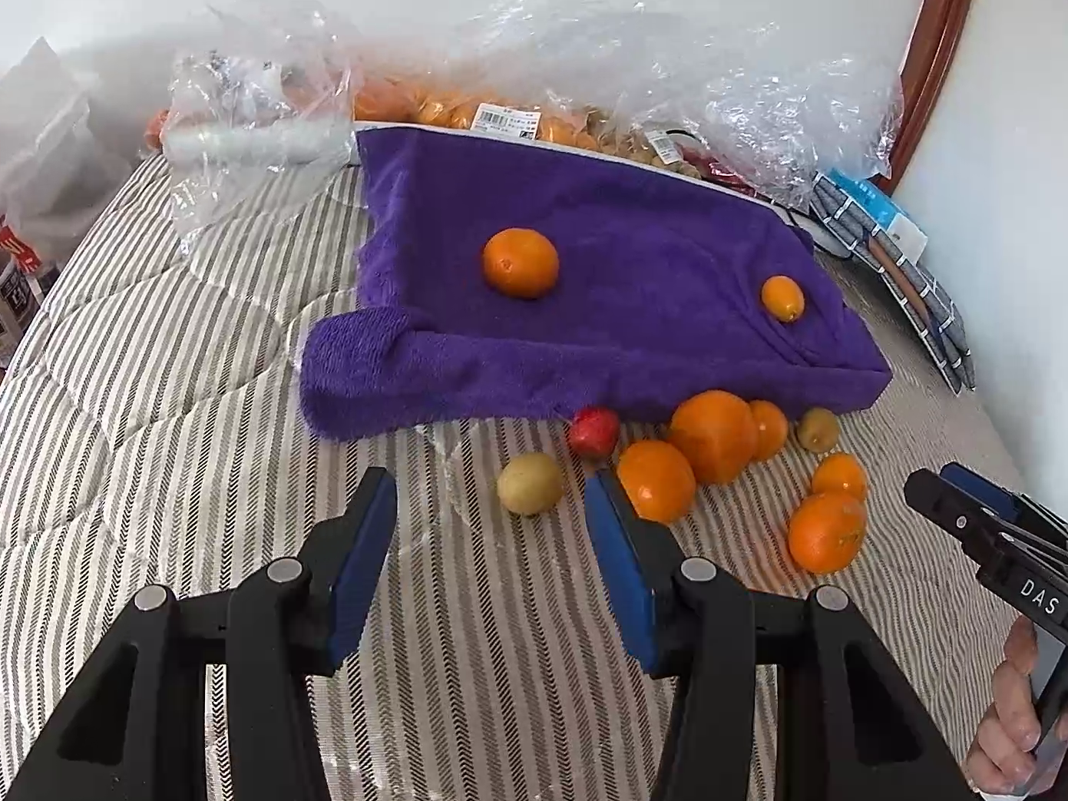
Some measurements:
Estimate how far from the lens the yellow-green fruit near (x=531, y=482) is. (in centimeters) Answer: 16.7 centimeters
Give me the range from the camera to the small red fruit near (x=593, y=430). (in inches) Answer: 7.4 inches
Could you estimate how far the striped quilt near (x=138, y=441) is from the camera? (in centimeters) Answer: 15.8 centimeters
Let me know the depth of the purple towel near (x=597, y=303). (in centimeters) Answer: 26.4 centimeters
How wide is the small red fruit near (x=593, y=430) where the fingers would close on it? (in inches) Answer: 0.9 inches
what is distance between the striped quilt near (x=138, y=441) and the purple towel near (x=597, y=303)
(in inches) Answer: 9.7 inches
